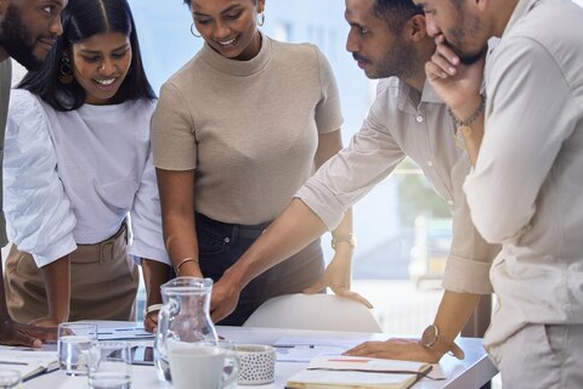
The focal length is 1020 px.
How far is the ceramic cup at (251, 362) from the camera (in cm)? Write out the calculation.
Opposite edges: (236, 359), (276, 359)
Physical span ≈ 7.4 cm
Span in pixels = 276 − 236 = 40 px
Distance = focal length × physical span ÷ span in pixels = 1020 × 7.4 ÷ 40 = 188.7 cm
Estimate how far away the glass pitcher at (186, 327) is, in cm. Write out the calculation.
Opposite edges: (175, 278), (170, 383)
Physical span ≈ 18.3 cm
Span in pixels = √((175 − 170)² + (383 − 278)²) = 105 px
Distance = focal length × physical span ÷ span in pixels = 1020 × 18.3 ÷ 105 = 177.8 cm
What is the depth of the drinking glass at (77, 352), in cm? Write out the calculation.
Opposite edges: (77, 322), (77, 375)
Physical span ≈ 10.3 cm
Span in pixels = 375 − 322 = 53 px
Distance = focal length × physical span ÷ span in pixels = 1020 × 10.3 ÷ 53 = 198.2 cm
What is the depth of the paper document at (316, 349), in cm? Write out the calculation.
Opposite edges: (275, 341), (354, 345)
Physical span ≈ 17.6 cm
Span in pixels = √((354 − 275)² + (345 − 341)²) = 79 px
Distance = focal length × physical span ÷ span in pixels = 1020 × 17.6 ÷ 79 = 227.2 cm
